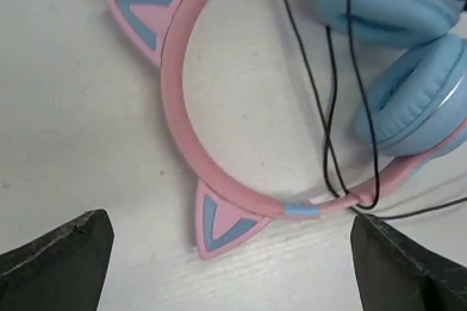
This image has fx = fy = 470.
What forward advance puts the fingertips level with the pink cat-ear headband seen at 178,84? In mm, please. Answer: 146 mm
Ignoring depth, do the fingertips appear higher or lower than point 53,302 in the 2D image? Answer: higher
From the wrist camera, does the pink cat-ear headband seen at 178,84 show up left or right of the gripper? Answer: left
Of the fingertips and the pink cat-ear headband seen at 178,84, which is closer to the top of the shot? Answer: the pink cat-ear headband seen at 178,84
